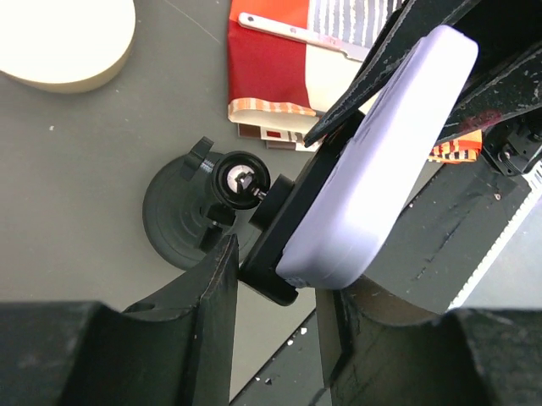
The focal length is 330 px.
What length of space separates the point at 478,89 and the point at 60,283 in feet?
1.020

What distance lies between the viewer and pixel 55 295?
0.268 m

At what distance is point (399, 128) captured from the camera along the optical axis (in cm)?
7.5

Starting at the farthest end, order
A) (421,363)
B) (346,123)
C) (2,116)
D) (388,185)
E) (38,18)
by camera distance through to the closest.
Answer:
1. (2,116)
2. (38,18)
3. (346,123)
4. (388,185)
5. (421,363)

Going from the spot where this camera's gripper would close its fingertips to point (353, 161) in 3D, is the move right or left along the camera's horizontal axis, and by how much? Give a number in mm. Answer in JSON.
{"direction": "right", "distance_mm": 18}

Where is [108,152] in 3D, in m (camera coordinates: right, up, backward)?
(-0.147, 0.045, -0.291)

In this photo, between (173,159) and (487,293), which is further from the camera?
(487,293)

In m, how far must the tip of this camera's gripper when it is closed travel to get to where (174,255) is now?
0.171

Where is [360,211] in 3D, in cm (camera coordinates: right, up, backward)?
(1.8, -0.2, -7.0)

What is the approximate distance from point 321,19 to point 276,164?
0.175 metres

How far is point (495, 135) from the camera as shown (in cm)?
41.6

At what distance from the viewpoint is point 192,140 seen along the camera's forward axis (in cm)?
31.4

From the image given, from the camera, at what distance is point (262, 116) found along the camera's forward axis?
0.319 metres

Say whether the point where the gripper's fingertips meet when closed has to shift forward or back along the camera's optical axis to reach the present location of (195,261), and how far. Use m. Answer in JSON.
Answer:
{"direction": "forward", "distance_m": 0.147}

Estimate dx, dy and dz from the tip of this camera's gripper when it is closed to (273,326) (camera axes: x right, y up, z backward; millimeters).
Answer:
(-3, -100, -169)

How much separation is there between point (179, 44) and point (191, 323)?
0.320 metres

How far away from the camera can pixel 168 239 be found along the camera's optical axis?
0.294 metres

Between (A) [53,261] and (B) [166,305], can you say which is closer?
(B) [166,305]

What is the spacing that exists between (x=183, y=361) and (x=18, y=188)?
287 millimetres

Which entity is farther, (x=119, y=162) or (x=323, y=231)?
(x=119, y=162)

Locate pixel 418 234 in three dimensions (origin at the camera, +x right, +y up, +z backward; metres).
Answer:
(0.163, -0.036, -0.375)

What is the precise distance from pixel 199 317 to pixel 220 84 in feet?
0.970

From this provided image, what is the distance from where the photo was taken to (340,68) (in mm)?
367

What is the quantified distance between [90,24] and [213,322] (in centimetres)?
25.4

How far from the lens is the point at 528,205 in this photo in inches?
16.92

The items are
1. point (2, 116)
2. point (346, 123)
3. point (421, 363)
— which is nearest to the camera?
point (421, 363)

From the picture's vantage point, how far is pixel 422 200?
1.259ft
